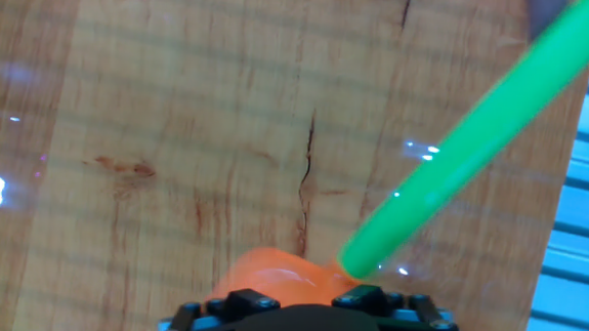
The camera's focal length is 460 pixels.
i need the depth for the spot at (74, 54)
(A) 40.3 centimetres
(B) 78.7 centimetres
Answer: (A)
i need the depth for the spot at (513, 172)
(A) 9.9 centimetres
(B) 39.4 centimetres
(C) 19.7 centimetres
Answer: (B)
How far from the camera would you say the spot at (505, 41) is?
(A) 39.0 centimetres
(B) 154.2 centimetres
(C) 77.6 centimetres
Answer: (A)
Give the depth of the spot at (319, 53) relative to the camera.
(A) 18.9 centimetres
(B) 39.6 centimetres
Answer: (B)
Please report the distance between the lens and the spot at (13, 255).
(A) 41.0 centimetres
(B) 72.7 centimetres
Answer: (A)
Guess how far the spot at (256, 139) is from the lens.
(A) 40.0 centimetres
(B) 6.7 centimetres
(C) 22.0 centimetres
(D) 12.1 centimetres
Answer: (A)
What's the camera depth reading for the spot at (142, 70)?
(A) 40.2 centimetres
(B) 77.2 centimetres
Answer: (A)
